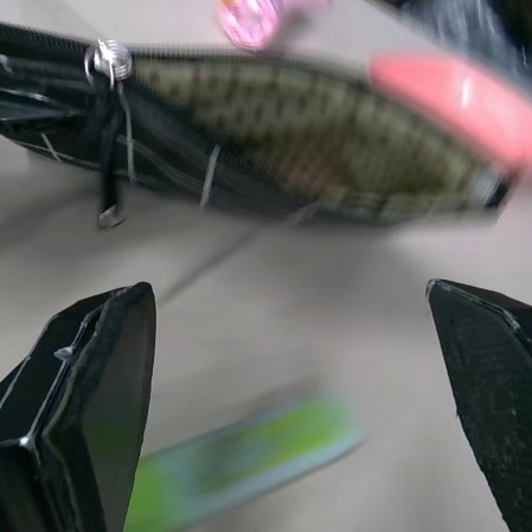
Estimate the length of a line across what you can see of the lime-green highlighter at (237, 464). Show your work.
Actual size: about 2.6 cm
Opposite edges: (223, 428), (250, 498)
Apparent size = sqrt((250 - 223)^2 + (498 - 428)^2) = 75 px
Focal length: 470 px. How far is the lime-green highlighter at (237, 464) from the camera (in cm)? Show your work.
Depth = focal length * actual size / apparent size = 470 * 2.6 / 75 = 16.3 cm
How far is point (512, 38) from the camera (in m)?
0.891
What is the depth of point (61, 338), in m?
0.070
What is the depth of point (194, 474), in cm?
15.8
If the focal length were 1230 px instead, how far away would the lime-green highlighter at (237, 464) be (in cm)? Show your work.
Depth = focal length * actual size / apparent size = 1230 * 2.6 / 75 = 42.6 cm
